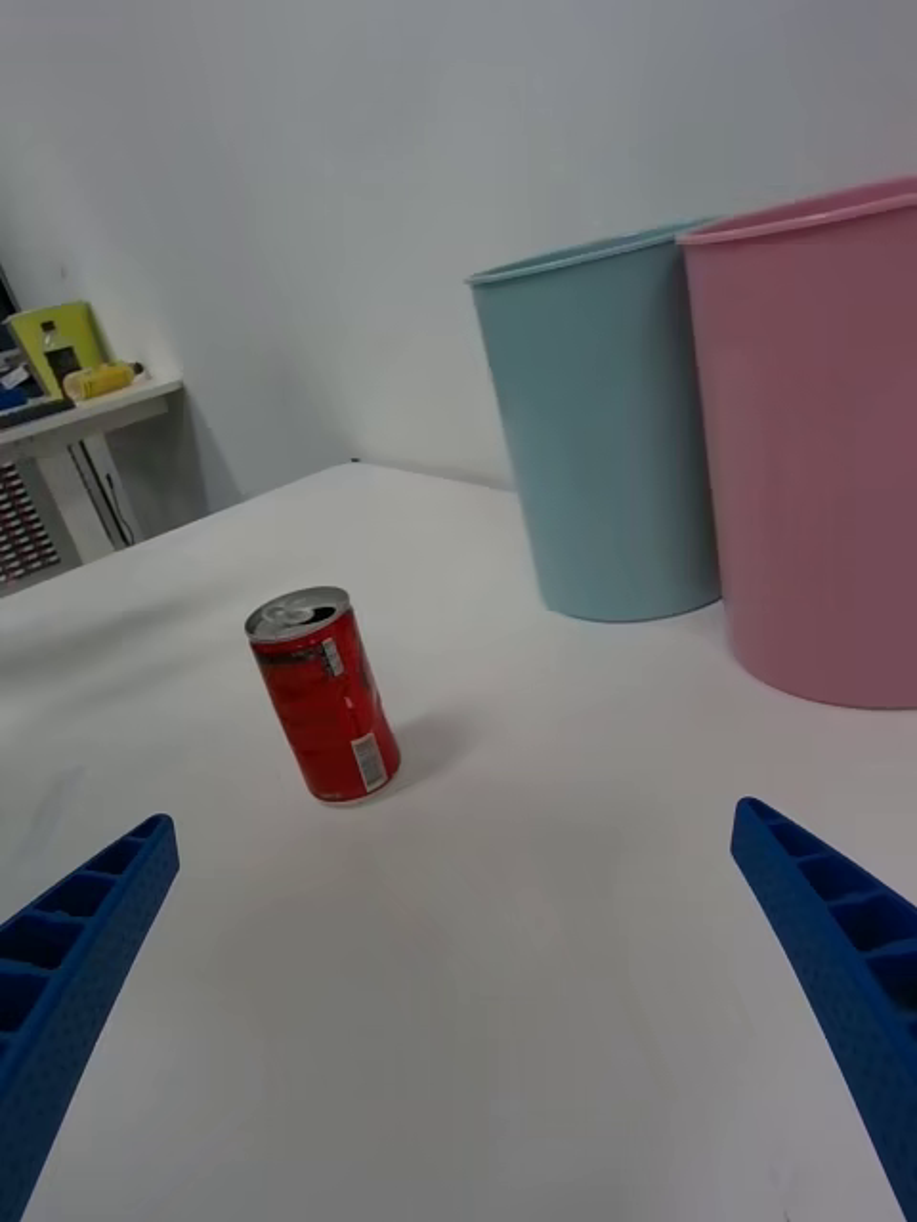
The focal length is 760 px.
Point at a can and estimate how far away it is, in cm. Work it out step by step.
Position in the image: (323, 695)
Edges: (290, 594), (359, 801)
Size in the image = sqrt((359 - 290)^2 + (801 - 594)^2) = 218 px
Real size: about 11.0 cm
Depth = focal length * real size / size in the image = 760 * 11.0 / 218 = 38.3 cm
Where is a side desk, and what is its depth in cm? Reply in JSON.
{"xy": [79, 409], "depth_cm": 158.2}
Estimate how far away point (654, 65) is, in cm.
47.9
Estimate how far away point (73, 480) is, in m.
1.68
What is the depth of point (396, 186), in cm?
75.0
